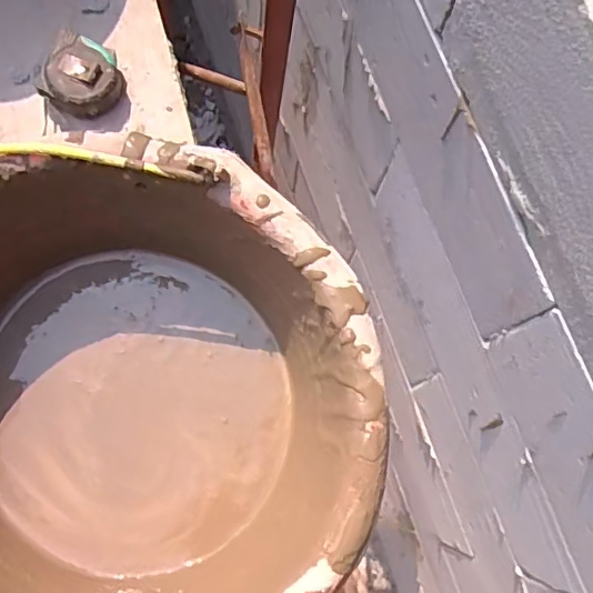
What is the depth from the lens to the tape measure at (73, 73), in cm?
54.4
